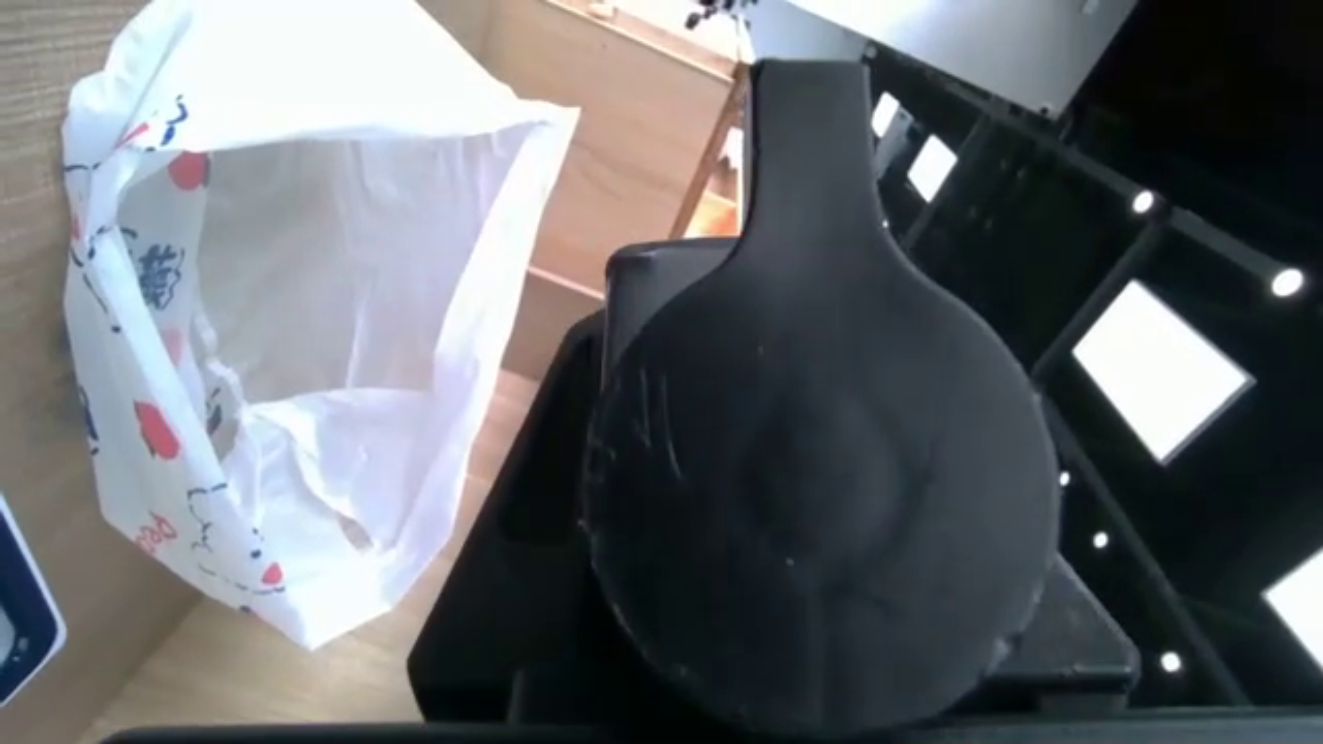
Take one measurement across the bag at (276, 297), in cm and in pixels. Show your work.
Physical span ≈ 21.2 cm
Edges: (73, 236), (498, 365)
Span in pixels = sqrt((498 - 73)^2 + (365 - 236)^2) = 444 px
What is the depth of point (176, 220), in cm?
31.5
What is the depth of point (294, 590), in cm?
37.4
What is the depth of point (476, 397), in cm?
40.9
